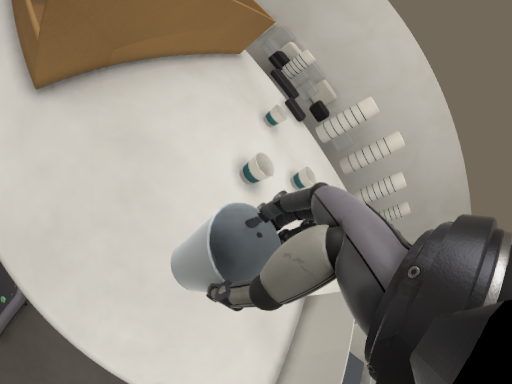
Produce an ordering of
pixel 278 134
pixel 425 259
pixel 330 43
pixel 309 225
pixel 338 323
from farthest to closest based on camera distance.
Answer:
pixel 330 43
pixel 278 134
pixel 338 323
pixel 309 225
pixel 425 259

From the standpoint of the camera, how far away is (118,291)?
0.255 m

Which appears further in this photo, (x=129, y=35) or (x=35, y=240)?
(x=129, y=35)

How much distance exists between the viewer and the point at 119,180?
0.326 metres

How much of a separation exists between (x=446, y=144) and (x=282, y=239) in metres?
1.910

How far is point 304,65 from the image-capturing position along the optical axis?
1.164 meters

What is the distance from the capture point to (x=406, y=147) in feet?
4.561

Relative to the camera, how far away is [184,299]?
1.087 ft

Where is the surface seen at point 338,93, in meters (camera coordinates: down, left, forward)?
(-0.752, -0.630, 1.405)

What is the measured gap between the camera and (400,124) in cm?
132.1

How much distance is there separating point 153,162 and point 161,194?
71 mm

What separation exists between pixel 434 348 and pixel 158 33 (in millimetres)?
629

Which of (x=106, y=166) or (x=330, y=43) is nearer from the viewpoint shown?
(x=106, y=166)

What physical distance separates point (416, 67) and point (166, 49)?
1609 mm

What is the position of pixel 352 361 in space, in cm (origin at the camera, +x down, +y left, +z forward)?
(43.8, -24.9, 37.9)

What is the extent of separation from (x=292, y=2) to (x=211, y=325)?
1.871 meters

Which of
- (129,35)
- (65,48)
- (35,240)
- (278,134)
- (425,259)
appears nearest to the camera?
(425,259)

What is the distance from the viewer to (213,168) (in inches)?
20.12

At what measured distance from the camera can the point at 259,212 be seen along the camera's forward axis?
0.534 ft

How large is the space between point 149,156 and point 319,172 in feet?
2.725

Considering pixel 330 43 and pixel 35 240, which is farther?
pixel 330 43

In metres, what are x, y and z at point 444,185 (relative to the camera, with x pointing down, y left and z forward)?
(-0.059, -1.710, 1.372)

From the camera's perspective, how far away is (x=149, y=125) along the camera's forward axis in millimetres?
413
